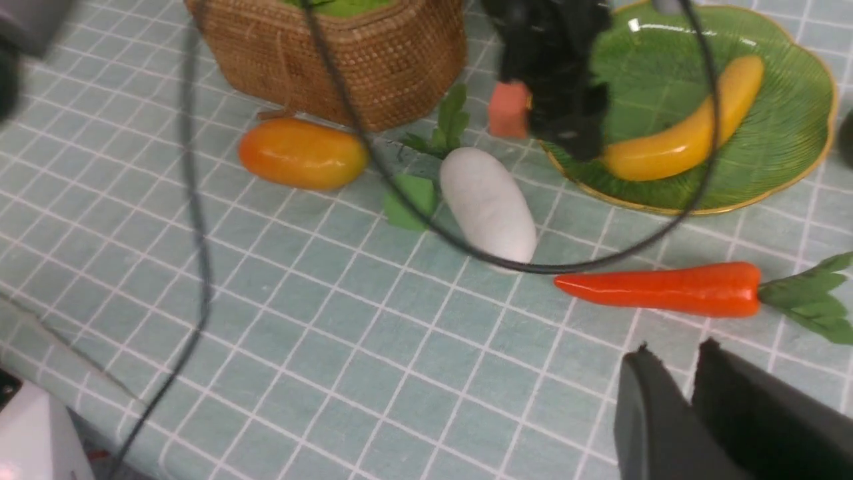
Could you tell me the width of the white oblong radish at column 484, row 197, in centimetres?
I'd put it at 5.7 centimetres.
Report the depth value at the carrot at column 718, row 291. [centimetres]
Roughly 43.2 centimetres from the viewpoint.
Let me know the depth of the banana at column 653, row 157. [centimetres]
48.9 centimetres.
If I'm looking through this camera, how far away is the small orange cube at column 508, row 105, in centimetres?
Looks like 55.5 centimetres.
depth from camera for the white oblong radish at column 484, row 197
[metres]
Around 0.482 metres.
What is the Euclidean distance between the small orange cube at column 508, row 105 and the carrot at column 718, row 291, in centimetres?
24.4 centimetres or so.
